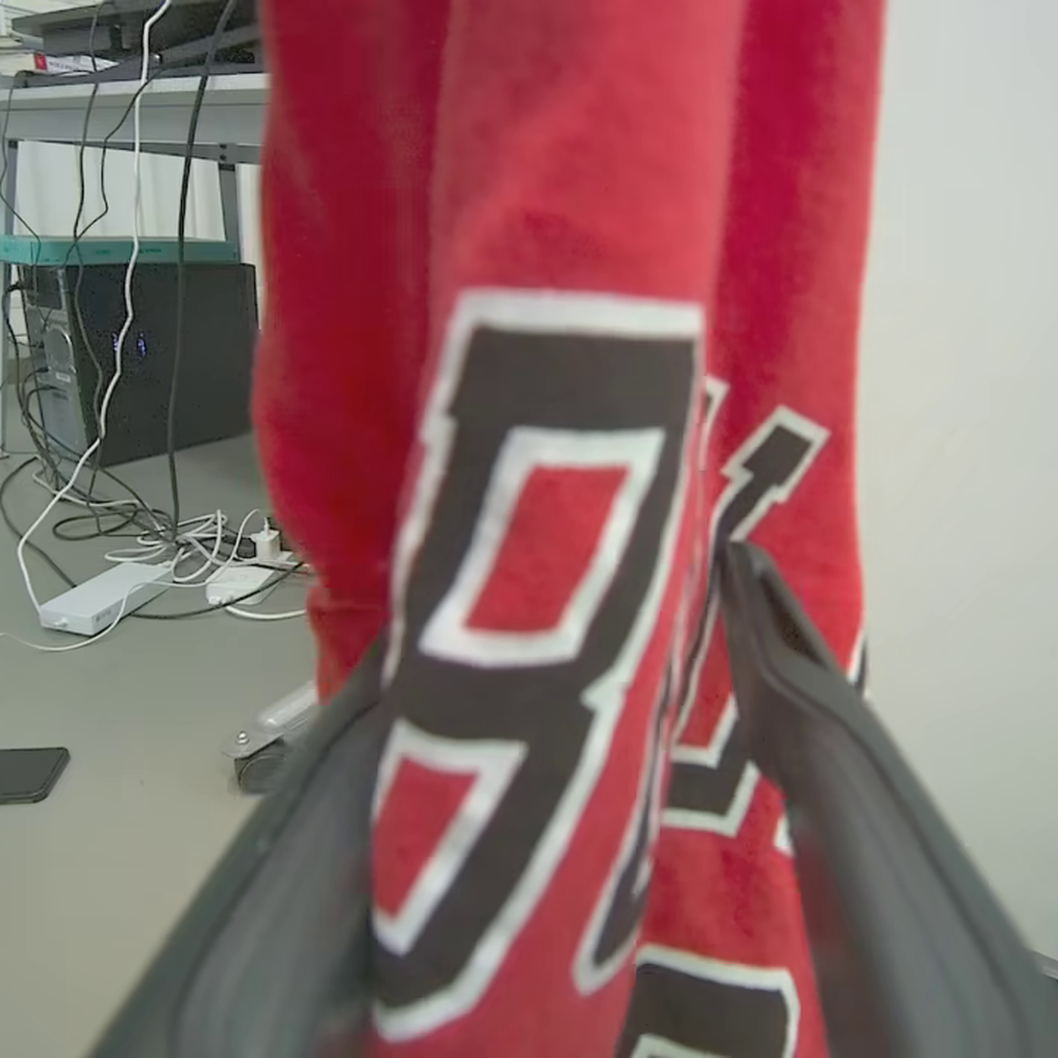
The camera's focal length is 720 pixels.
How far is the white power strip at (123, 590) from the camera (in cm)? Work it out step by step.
True size: about 21.5 cm
Opposite edges: (49, 629), (171, 565)
Size in the image = sqrt((171 - 49)^2 + (629 - 565)^2) = 138 px
Distance = focal length * true size / size in the image = 720 * 21.5 / 138 = 112.2 cm
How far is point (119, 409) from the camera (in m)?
1.665
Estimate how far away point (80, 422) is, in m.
1.601
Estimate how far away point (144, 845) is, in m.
0.748
